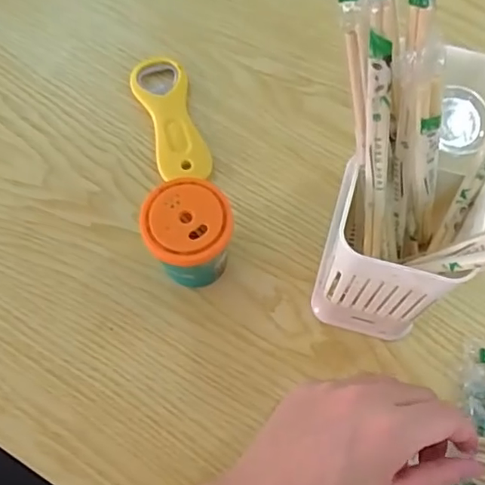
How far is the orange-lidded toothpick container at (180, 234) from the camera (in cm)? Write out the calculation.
Edge pixels: (185, 179), (186, 287)
Actual span ≈ 7.6 cm
Span in pixels = √((186 − 185)² + (287 − 179)²) = 108 px
Focal length ≈ 550 px
Distance from the camera = focal length × actual span / span in pixels = 550 × 7.6 / 108 = 38.7 cm
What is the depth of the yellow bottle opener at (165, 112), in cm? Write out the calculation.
Edge pixels: (151, 58), (188, 178)
Actual span ≈ 10.4 cm
Span in pixels = √((188 − 151)² + (178 − 58)²) = 126 px
Distance from the camera = focal length × actual span / span in pixels = 550 × 10.4 / 126 = 45.4 cm
